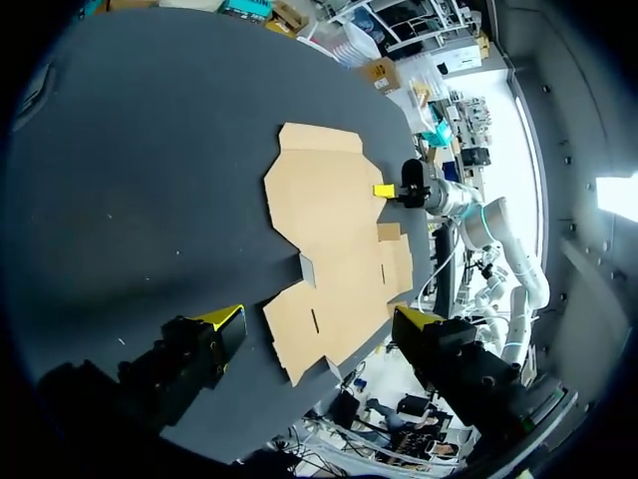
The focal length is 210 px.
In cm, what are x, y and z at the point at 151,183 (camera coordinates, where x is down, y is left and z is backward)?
(-4.8, 16.0, -14.7)

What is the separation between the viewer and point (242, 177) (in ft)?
0.73

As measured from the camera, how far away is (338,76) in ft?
1.23

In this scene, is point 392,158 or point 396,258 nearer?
point 396,258

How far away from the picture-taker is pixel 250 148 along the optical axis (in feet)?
0.75

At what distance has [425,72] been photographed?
1219 mm

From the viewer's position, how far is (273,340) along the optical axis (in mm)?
237

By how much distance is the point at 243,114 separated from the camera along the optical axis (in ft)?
0.72

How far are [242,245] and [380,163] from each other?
1.251 feet

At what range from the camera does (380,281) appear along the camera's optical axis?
17.02 inches

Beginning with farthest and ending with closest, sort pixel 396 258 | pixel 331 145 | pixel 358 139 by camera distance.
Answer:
pixel 396 258
pixel 358 139
pixel 331 145

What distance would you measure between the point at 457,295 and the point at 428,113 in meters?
1.45

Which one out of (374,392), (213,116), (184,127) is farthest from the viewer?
(374,392)

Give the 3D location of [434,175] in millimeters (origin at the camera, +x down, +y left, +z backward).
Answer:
(-364, -696, -1124)

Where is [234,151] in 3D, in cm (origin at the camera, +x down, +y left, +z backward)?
(-9.5, 9.8, -21.3)

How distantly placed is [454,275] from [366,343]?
1259 millimetres

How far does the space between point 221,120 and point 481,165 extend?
4.72 m

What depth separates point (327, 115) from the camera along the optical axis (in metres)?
0.34

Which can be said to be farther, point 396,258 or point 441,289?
point 441,289

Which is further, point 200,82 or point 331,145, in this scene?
point 331,145

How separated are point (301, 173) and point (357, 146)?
0.17 m

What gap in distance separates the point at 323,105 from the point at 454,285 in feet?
5.05

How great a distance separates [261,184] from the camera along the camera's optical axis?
0.24m
